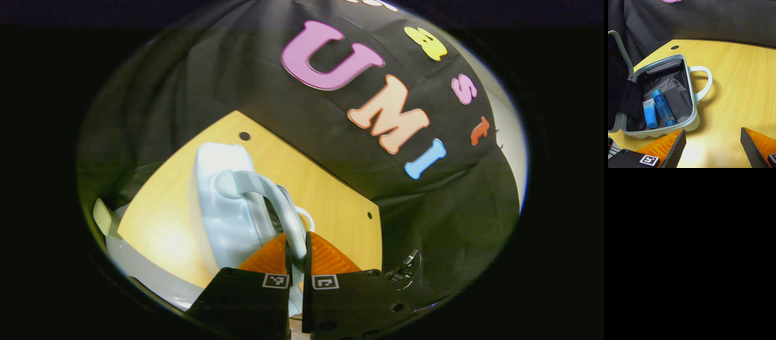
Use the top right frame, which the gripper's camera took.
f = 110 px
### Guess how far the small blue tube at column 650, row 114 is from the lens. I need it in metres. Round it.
About 0.32 metres from the camera.

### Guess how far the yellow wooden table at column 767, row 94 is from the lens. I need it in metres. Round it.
About 0.30 metres from the camera.

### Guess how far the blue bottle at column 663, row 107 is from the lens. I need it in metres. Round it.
About 0.32 metres from the camera.

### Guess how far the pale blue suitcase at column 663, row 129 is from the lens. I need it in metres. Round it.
About 0.23 metres from the camera.

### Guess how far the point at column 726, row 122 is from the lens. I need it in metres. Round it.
About 0.28 metres from the camera.

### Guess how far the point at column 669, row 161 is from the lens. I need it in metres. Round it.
About 0.08 metres from the camera.

